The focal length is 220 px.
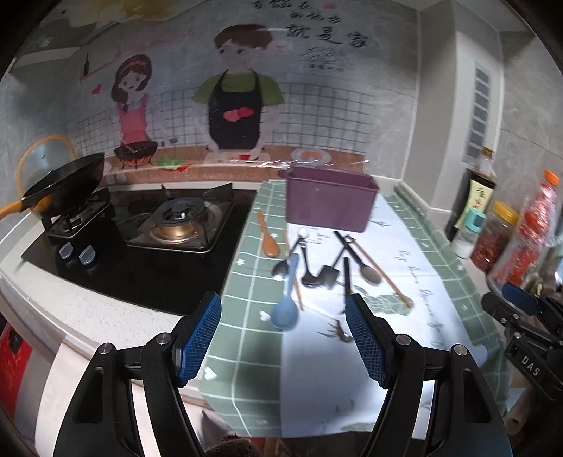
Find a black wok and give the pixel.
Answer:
[67, 179]

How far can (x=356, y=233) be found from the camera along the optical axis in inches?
17.74

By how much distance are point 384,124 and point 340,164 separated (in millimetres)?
194

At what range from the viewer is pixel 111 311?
0.790 ft

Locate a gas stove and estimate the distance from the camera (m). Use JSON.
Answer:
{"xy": [175, 225], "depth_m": 0.383}

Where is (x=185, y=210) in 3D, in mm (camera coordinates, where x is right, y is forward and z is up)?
(-205, 423, 57)

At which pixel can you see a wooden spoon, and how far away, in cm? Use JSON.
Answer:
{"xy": [268, 240], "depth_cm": 40.5}

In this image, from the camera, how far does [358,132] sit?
1.843 feet

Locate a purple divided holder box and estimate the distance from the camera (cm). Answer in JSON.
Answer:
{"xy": [330, 203], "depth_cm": 42.3}

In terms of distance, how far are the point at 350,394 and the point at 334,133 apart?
0.621 meters

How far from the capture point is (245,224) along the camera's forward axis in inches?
17.84

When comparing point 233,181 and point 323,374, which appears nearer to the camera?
point 323,374

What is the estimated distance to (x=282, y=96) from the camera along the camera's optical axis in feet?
1.694

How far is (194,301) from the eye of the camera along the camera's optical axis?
279 mm

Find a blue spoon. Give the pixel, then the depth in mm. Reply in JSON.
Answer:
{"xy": [286, 309], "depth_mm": 280}

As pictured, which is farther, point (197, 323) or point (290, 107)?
point (290, 107)

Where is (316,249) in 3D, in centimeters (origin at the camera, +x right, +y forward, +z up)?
(6.4, 40.0, -2.2)

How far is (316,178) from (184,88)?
19.41 inches

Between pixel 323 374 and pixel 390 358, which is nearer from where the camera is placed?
pixel 390 358

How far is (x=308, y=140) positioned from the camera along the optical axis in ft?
1.932

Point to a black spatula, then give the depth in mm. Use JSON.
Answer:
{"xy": [329, 271], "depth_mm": 341}

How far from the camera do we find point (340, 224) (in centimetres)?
44.8

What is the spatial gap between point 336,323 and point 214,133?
60.4 centimetres
